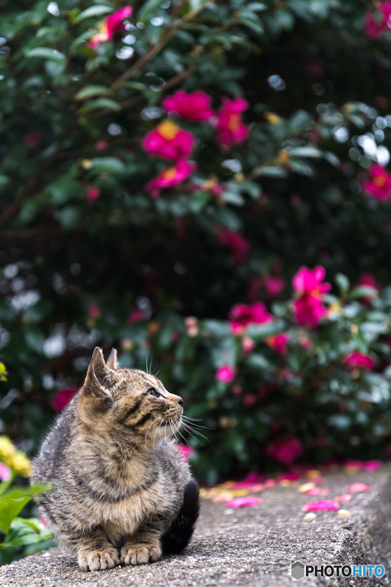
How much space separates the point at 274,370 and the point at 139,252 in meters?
1.28

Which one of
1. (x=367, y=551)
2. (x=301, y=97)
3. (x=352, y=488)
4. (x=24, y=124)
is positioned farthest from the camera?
(x=301, y=97)

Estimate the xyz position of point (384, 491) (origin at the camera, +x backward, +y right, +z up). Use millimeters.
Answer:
(-2408, 793, -828)

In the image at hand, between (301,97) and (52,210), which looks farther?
(301,97)

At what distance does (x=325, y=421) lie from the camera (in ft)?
10.9

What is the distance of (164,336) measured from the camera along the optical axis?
2.85 metres

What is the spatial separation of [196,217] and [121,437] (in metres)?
1.57

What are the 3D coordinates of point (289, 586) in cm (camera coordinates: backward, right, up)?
(-114, 19, -58)

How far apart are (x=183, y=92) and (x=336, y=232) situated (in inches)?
59.1

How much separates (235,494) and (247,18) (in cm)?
210

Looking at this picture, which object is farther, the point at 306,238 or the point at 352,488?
the point at 306,238

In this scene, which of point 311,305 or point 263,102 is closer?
point 311,305

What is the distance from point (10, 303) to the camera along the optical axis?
3.04 metres

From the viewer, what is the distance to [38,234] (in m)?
2.96

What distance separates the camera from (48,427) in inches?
87.7

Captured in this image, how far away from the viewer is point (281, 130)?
9.62 ft

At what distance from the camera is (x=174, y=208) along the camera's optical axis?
264 cm

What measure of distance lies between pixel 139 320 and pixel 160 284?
73 cm

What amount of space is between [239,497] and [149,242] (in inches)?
63.1

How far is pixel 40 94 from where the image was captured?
101 inches

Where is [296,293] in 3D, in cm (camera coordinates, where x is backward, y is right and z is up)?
(-264, 47, 0)

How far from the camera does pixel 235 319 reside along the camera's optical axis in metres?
2.72

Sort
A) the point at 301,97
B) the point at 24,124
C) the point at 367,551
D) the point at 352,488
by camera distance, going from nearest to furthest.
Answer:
the point at 367,551 < the point at 352,488 < the point at 24,124 < the point at 301,97
